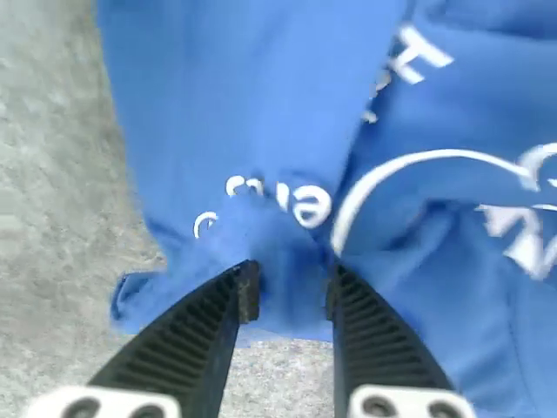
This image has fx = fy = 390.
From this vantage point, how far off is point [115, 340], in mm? about 201 mm
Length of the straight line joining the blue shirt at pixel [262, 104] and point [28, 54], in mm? about 88 mm
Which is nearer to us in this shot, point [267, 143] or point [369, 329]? point [369, 329]
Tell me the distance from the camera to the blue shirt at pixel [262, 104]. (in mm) about 130 mm
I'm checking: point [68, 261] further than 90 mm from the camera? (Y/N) Y
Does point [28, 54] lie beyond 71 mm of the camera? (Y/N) Y
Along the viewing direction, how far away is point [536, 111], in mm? about 127 mm
